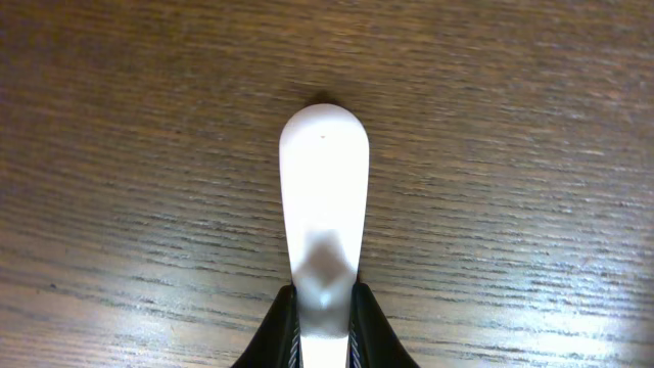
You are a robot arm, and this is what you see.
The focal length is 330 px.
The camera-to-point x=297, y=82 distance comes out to 82 millimetres.
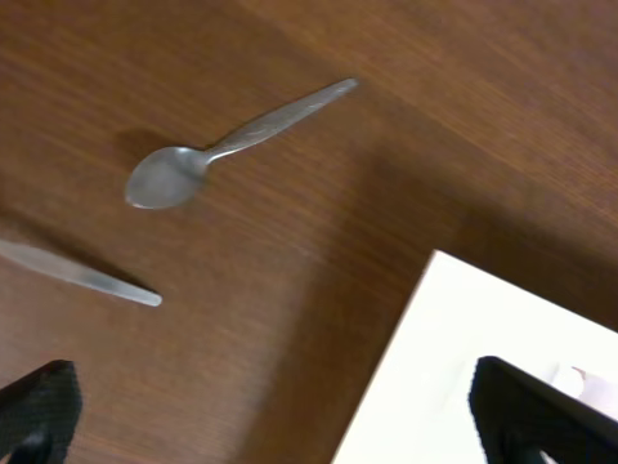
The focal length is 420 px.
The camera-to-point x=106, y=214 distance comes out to 213 millimetres.
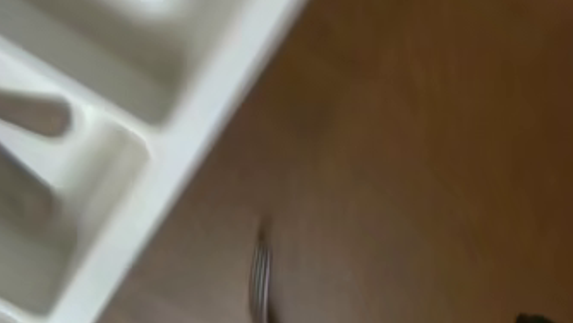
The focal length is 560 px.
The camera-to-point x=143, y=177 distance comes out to 239 millimetres.
